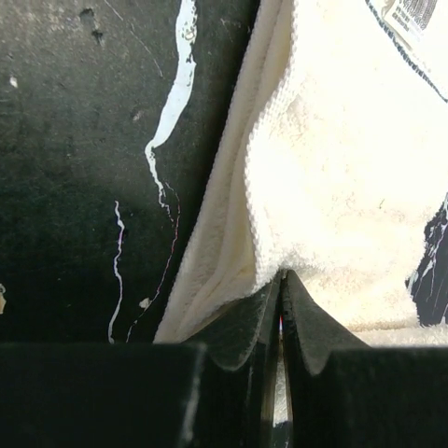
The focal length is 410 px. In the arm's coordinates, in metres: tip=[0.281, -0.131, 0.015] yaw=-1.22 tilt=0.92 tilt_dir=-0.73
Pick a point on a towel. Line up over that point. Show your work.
Towel: at (341, 153)
Going straight down, the gripper lands at: (265, 272)
Gap right in the image ≈ 0.027 m
Gap up in the image ≈ 0.044 m
Image right, in the arm's axes = (cos(yaw), sin(yaw)) = (cos(-1.22), sin(-1.22)) = (0.344, -0.939)
Image up, in the arm's axes = (-sin(yaw), cos(yaw)) = (0.939, 0.344)
Move = gap right × image right + gap up × image up = 0.027 × (0.344, -0.939) + 0.044 × (0.939, 0.344) = (0.051, -0.010) m
Goal = tip + move = (0.281, -0.131) + (0.051, -0.010) = (0.332, -0.141) m
Distance to move = √(0.051² + (-0.010)²) = 0.052 m
Already lined up (within 0.02 m)? 0.052 ≥ 0.02, so no
